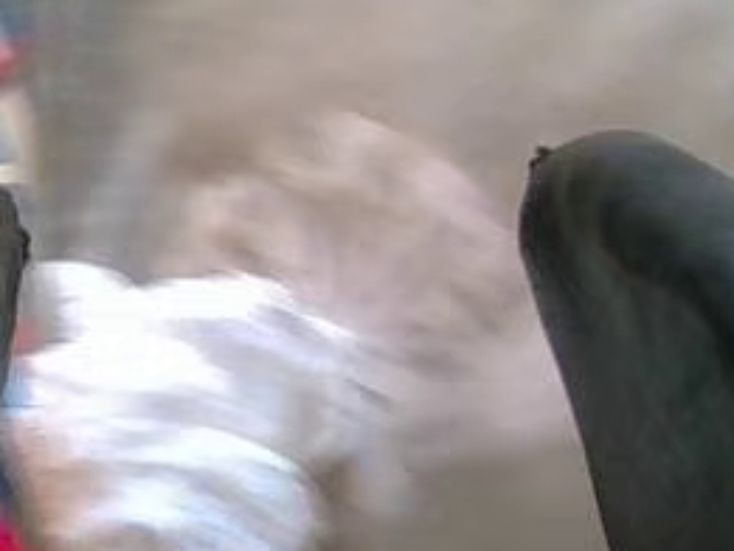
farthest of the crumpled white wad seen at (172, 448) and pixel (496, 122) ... pixel (496, 122)
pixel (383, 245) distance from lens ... 6.7 inches
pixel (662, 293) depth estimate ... 2.9 inches
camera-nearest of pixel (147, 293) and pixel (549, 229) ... pixel (549, 229)
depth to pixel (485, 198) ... 6.9 inches
